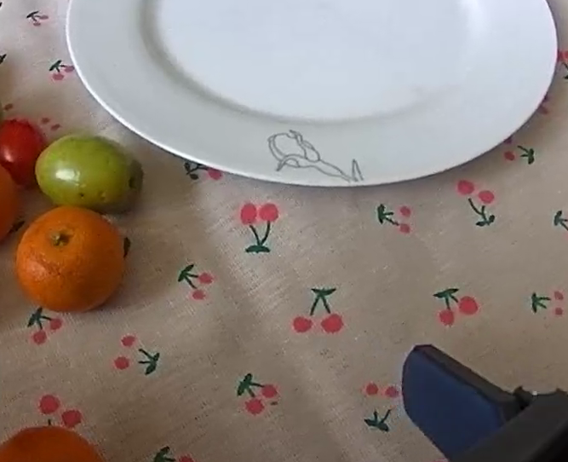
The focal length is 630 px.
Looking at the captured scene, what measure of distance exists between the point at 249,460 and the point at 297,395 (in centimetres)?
2.3

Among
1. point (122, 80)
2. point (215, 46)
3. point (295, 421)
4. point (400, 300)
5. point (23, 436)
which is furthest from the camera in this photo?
point (215, 46)

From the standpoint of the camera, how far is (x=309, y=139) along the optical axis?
0.686ft

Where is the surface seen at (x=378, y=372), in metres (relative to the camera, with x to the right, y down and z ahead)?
(0.028, 0.041, 0.180)

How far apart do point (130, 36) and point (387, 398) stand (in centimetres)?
16.8

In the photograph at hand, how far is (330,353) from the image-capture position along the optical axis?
0.183 m

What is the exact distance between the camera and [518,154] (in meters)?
0.225

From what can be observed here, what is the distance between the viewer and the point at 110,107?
210mm

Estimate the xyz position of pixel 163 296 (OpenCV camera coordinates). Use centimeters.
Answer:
(-3.7, 2.0, 19.0)

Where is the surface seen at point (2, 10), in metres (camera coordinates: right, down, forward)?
(-0.131, -0.104, 0.266)

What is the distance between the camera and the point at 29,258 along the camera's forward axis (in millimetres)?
171

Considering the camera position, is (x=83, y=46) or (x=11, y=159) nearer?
(x=11, y=159)

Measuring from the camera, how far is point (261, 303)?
191 millimetres

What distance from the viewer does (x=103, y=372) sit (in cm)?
17.5

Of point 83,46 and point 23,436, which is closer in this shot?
point 23,436

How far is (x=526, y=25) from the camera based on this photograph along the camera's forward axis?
243 mm

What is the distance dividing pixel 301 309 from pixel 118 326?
5.5 cm

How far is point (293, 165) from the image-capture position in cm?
20.0

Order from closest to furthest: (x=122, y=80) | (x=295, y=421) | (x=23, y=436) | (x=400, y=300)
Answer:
(x=23, y=436)
(x=295, y=421)
(x=400, y=300)
(x=122, y=80)

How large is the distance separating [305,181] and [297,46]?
0.252 feet

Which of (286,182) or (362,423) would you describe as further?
(286,182)

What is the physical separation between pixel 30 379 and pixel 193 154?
0.087 m

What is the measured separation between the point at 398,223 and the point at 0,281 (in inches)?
5.17
